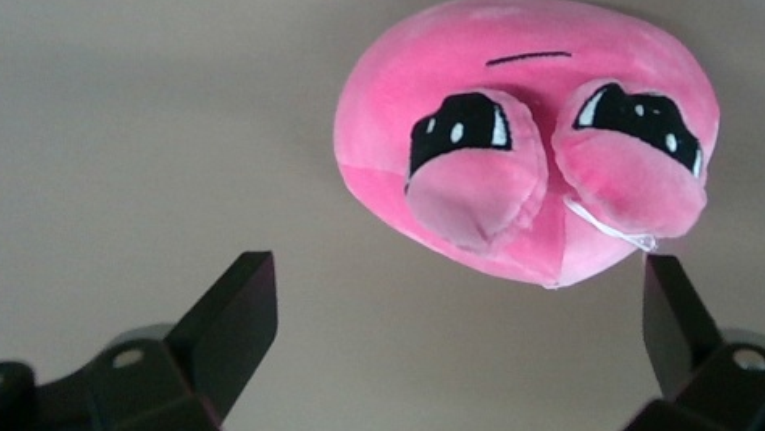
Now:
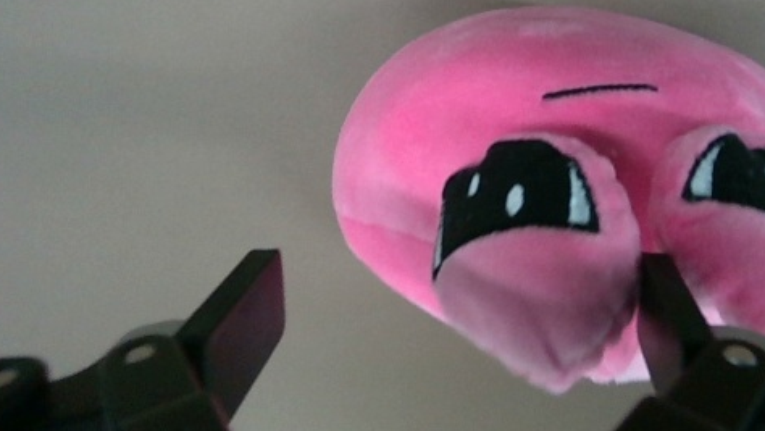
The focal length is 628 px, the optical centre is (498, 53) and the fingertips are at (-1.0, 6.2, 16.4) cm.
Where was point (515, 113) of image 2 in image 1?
[465, 77]
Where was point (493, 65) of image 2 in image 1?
[449, 42]
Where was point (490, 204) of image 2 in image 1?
[440, 137]
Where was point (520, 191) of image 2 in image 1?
[460, 126]
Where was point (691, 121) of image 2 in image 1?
[589, 75]
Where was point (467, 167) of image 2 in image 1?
[427, 115]
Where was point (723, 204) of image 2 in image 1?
[598, 129]
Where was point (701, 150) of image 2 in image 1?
[589, 95]
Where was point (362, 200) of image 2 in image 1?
[356, 151]
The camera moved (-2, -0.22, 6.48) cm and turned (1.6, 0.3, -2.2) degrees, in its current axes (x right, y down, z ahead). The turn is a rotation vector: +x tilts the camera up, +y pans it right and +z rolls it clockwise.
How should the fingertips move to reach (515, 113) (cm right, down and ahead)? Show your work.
In image 1: (465, 77)
Lens distortion: small
Without the rotation = (465, 77) rotated by (-1.6, -0.3, 2.2) degrees = (460, 93)
Parallax in x = 460 - 515 = -55 px
Pixels from centre = 460 - 498 = -38 px
Depth = (focal length * move right - pixels from centre * move ahead) / parallax = (628 * (-2) - (-38) * 6.48) / (-55) = (-1256 - (-246.24)) / (-55) = -1009.76 / (-55) = 18.4 cm
Right of the camera = (x - centre x) * depth / focal length = (515 - 498) * 18.4 / 628 = 0.5 cm
Down from the camera = (y - centre y) * depth / focal length = (113 - 53) * 18.4 / 628 = 1.8 cm
Offset = (right, down, depth) - fingertips = (0.5, 1.8, 18.4) - (-1.0, 6.2, 16.4) = (1.5, -4.4, 2.0) cm
Would closing now pinch that exact spot? no
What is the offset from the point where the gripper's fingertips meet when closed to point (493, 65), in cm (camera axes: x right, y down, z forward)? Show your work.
In image 1: (449, 42)
Lens distortion: small
Without the rotation = (449, 42) rotated by (-1.6, -0.3, 2.2) degrees = (446, 58)
Parallax in x = 446 - 493 = -47 px
Pixels from centre = 446 - 498 = -52 px
Depth = (focal length * move right - pixels from centre * move ahead) / parallax = (628 * (-2) - (-52) * 6.48) / (-47) = (-1256 - (-336.96)) / (-47) = -919.04 / (-47) = 19.6 cm
Right of the camera = (x - centre x) * depth / focal length = (493 - 498) * 19.6 / 628 = -0.2 cm
Down from the camera = (y - centre y) * depth / focal length = (65 - 53) * 19.6 / 628 = 0.4 cm
Offset = (right, down, depth) - fingertips = (-0.2, 0.4, 19.6) - (-1.0, 6.2, 16.4) = (0.8, -5.8, 3.2) cm
Would closing now pinch that exact spot? no
